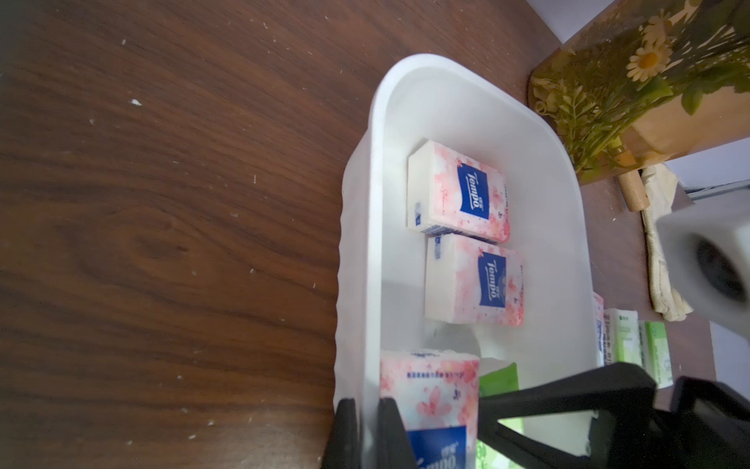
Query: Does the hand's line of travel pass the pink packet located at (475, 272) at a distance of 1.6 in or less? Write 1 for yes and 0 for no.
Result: 0
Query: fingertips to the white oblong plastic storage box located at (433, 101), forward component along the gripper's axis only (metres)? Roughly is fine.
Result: 0.12 m along the approach axis.
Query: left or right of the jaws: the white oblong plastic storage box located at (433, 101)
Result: Right, judging by the image.
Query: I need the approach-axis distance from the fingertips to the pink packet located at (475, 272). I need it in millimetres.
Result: Something like 88 mm.
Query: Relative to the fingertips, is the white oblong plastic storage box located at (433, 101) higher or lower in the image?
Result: The white oblong plastic storage box located at (433, 101) is higher in the image.
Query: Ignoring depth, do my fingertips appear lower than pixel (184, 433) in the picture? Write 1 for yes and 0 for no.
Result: 0.
